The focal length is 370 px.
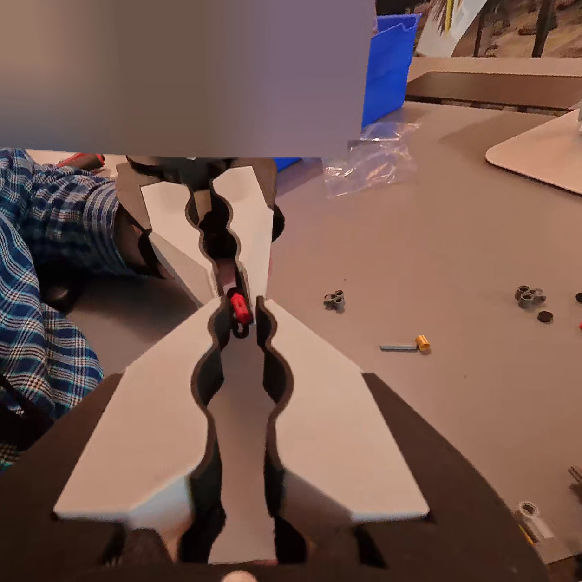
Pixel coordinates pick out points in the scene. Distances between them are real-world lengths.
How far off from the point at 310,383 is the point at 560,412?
0.20m

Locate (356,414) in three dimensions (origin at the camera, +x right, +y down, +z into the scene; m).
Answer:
(0.014, 0.028, 0.083)

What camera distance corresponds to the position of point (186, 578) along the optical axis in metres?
0.04

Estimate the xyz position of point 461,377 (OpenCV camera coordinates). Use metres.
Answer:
(0.104, 0.057, 0.244)

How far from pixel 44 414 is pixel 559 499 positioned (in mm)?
262

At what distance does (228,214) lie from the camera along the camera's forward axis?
202 mm

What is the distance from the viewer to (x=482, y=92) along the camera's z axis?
587 millimetres

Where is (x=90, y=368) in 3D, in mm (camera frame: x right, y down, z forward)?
(-144, 56, 246)

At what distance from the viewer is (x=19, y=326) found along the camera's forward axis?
211mm

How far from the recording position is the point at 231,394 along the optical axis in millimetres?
258

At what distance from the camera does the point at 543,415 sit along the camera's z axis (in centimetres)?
21.9

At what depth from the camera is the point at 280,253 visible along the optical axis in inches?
15.05

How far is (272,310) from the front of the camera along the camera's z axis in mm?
123

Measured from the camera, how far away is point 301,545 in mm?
177
